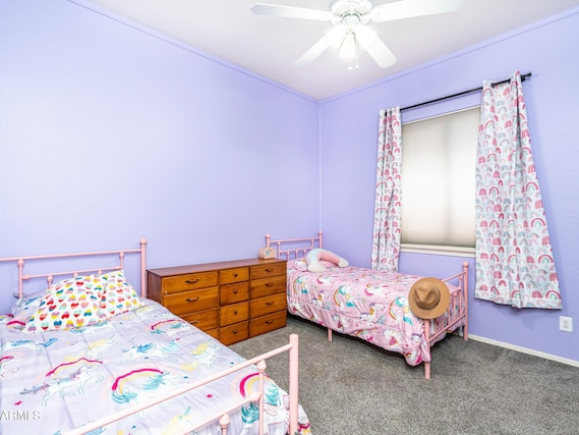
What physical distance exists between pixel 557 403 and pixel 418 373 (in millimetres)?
825

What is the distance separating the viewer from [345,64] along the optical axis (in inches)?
128

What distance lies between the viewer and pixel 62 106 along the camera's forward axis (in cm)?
231

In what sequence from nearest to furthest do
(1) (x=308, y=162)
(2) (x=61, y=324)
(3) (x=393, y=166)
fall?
(2) (x=61, y=324) < (3) (x=393, y=166) < (1) (x=308, y=162)

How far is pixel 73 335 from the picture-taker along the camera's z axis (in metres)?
1.73

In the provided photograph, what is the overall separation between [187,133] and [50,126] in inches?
41.7

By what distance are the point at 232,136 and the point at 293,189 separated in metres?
1.07

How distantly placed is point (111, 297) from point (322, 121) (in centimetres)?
337

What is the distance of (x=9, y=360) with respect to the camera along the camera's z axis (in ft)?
4.58

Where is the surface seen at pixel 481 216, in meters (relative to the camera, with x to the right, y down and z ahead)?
(1.81, -0.01, 2.82)

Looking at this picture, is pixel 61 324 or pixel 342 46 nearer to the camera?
pixel 61 324

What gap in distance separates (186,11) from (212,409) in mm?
2757

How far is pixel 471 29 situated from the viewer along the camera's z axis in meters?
2.64

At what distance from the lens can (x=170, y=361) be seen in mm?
1405

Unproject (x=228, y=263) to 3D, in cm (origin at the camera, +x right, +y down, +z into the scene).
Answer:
(-62, 47, 313)

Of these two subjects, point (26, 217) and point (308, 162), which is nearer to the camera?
point (26, 217)

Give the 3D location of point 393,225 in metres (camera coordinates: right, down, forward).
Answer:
(1.17, 0.09, 3.41)

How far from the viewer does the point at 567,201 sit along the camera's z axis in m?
2.44

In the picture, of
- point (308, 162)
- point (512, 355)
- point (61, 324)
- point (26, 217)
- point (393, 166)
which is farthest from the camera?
point (308, 162)

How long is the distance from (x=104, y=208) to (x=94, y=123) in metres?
0.67

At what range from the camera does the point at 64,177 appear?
2.31 metres

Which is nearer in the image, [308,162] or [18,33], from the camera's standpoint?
[18,33]

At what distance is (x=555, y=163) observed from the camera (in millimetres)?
2500
